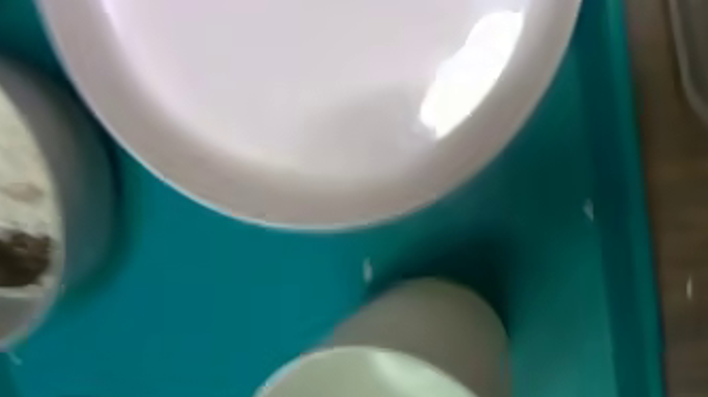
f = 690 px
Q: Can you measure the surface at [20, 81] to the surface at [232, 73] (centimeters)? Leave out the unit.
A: 7.2
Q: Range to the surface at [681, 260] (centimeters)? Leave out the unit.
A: 22.6
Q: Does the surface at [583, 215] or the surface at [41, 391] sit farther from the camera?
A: surface at [41, 391]
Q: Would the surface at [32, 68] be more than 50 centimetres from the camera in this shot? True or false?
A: False
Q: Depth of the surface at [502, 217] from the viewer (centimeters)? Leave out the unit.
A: 24.2
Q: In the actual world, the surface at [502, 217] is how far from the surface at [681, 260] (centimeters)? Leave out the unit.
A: 6.3
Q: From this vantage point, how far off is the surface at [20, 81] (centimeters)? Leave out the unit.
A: 25.6
